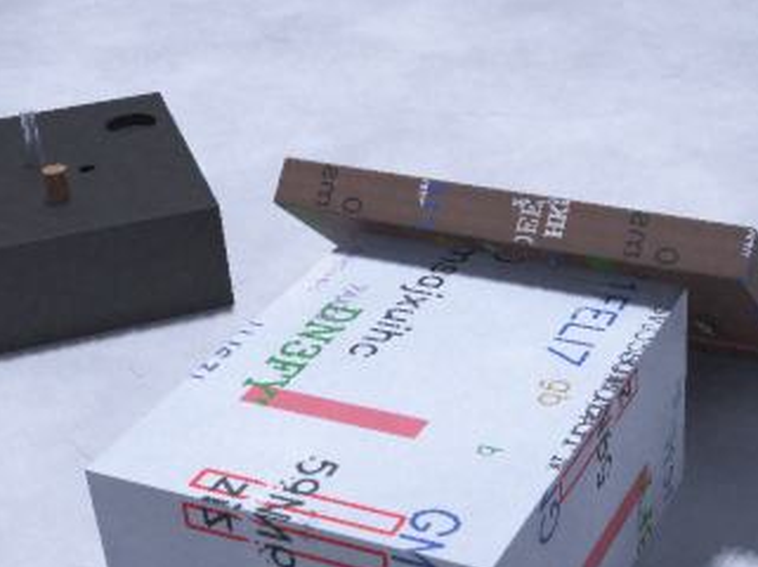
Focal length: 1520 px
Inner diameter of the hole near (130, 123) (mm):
16
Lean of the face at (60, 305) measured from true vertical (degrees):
0
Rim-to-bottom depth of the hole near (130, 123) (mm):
4
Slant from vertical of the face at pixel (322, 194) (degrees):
42
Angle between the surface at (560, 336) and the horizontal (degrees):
0
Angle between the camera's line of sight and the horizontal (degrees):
28
